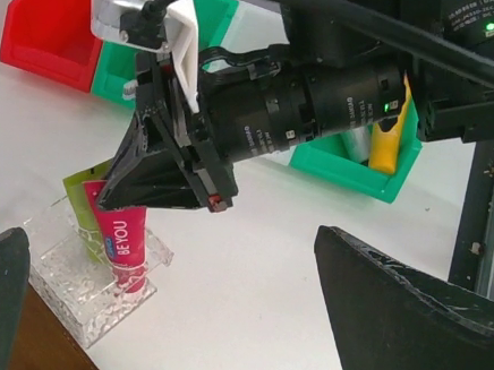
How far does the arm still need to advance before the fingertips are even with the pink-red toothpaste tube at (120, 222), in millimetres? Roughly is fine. 125 mm
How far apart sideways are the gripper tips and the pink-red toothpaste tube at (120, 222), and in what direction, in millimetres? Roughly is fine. left: 41 mm
